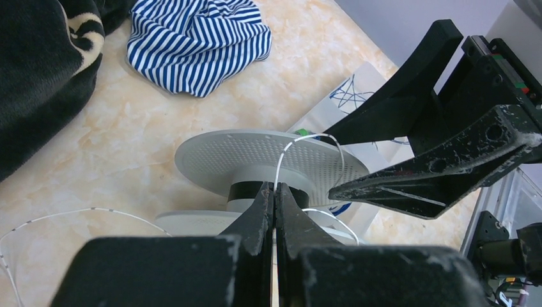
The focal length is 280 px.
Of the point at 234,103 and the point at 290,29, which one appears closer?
the point at 234,103

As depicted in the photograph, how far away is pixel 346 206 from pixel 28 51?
1.320ft

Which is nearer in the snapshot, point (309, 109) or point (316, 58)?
point (309, 109)

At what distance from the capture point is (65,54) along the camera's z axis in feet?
0.80

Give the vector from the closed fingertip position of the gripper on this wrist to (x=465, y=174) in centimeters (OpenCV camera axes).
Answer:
(11.5, -0.7, 1.6)

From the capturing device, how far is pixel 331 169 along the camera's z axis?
23.0cm

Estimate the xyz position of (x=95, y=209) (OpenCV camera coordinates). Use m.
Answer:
(-0.201, 0.062, 0.306)

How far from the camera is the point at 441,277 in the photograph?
3.1 centimetres

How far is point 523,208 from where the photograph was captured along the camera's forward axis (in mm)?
624

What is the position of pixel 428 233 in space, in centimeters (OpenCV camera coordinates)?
(27.3, 14.3, 48.9)

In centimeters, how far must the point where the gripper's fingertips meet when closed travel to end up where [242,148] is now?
8.2

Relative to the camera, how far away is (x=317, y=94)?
0.51 m

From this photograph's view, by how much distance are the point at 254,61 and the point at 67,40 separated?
27.9 cm

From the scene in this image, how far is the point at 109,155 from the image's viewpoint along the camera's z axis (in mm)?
331

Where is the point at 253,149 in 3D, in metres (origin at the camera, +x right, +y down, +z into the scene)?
(-0.018, -0.003, 0.222)

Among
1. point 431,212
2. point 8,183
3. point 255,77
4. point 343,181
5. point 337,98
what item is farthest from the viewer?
point 337,98

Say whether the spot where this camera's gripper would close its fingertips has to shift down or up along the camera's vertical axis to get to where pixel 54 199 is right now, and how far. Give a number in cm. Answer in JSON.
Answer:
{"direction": "down", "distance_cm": 3.1}

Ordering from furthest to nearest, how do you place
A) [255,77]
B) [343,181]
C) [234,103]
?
1. [255,77]
2. [234,103]
3. [343,181]

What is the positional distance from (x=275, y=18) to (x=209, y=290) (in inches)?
22.84

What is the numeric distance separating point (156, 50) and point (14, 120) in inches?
7.53

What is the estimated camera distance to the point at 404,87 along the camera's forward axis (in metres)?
0.19

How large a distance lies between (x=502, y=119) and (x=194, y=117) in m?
0.35

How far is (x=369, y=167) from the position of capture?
47.5 centimetres

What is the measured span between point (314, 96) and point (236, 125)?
0.17 metres

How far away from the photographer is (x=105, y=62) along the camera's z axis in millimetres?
371

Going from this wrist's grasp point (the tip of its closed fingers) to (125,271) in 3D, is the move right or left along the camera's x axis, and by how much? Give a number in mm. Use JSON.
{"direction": "left", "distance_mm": 17}
